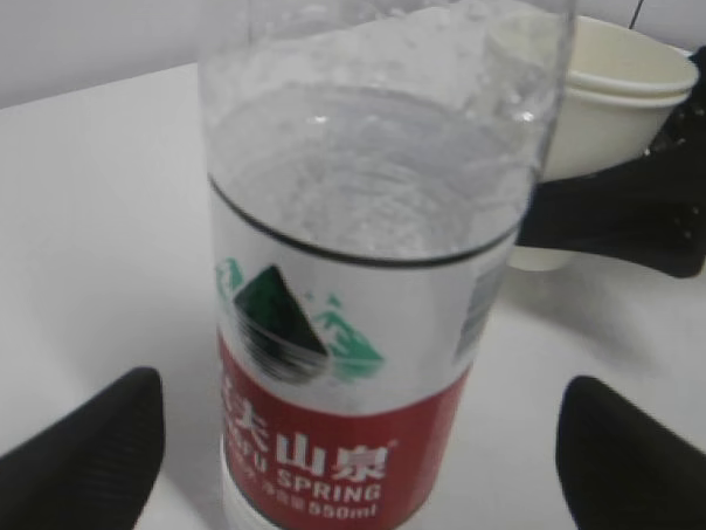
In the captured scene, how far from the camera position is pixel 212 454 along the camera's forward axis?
191 mm

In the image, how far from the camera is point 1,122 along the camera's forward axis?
351mm

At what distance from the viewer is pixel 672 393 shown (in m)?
0.228

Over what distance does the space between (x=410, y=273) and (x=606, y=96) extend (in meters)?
0.151

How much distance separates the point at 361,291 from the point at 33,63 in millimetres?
379

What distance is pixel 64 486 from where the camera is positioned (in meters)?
0.076

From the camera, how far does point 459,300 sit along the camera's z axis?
0.319 ft

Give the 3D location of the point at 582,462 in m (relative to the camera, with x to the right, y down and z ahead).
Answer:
(0.037, 0.031, 0.093)

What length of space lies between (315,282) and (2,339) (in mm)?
182

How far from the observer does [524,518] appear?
18.2cm

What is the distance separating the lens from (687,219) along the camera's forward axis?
207 mm

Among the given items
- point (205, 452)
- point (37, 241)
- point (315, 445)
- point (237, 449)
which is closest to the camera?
point (315, 445)

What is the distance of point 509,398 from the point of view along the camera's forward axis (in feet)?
0.720

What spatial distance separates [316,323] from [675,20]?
2.634 ft

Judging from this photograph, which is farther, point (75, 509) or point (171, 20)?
point (171, 20)

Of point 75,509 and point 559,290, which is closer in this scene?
point 75,509

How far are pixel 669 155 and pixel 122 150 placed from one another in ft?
0.932

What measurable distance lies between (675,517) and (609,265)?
0.788 feet

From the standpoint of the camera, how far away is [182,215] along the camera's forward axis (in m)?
0.293

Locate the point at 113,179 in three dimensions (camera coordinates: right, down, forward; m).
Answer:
(-0.130, -0.047, 0.314)

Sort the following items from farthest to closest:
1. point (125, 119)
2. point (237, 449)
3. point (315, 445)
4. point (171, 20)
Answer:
point (171, 20) > point (125, 119) > point (237, 449) > point (315, 445)

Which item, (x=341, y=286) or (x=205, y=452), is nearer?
(x=341, y=286)

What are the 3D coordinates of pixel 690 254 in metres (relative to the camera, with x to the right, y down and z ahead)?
(0.123, -0.004, 0.210)
